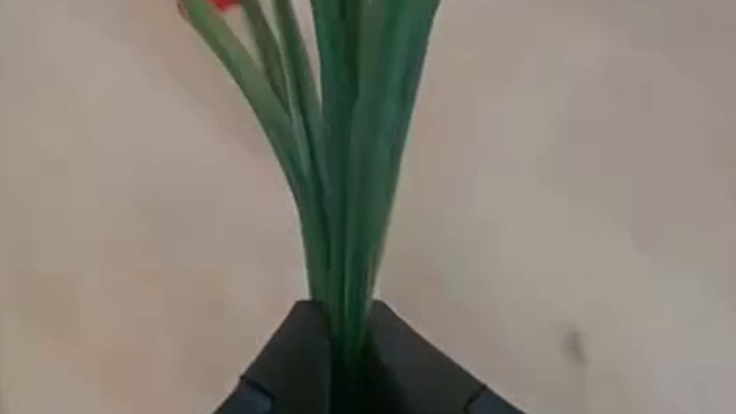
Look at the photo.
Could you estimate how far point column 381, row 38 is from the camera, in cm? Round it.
11cm
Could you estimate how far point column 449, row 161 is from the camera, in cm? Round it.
22cm
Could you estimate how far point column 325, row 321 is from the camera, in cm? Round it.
10cm
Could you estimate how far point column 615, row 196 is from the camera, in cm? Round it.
22cm
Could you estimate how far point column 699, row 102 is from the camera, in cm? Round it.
22cm
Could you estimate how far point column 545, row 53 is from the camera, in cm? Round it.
22cm
